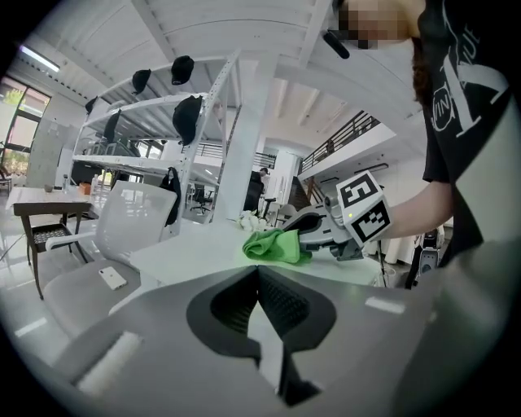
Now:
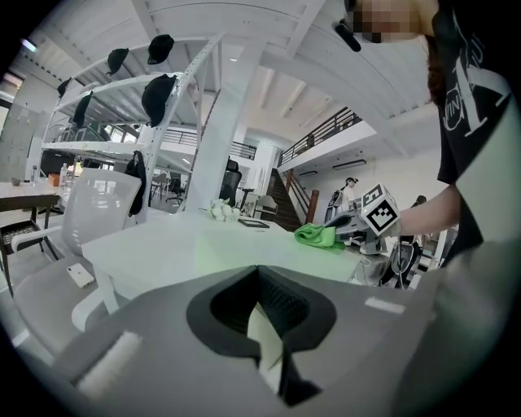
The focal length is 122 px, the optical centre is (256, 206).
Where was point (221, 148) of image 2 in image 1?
[245, 161]
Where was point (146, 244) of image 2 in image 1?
[189, 253]
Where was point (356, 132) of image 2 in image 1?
[375, 135]
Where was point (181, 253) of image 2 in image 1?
[222, 261]
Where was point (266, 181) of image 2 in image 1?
[287, 189]
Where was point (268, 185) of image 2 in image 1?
[289, 193]
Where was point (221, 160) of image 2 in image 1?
[246, 173]
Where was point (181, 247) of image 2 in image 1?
[220, 255]
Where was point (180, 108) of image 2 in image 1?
[207, 126]
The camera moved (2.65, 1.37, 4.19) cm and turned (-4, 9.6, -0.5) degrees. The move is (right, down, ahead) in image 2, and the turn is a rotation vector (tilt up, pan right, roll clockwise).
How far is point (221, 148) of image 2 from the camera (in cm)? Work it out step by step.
Same point in image 1: (245, 161)
Lens distortion: small
Without the rotation = (245, 161) rotated by (4, -9.6, 0.5) degrees = (224, 149)
Disparity in x = 224 − 221 = 3 px, too small to triangulate
Depth by eye ≈ 86.7 cm
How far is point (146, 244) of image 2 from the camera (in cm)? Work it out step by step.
Same point in image 1: (189, 253)
Lens distortion: too large to triangulate
Depth by eye ≈ 20.7 cm
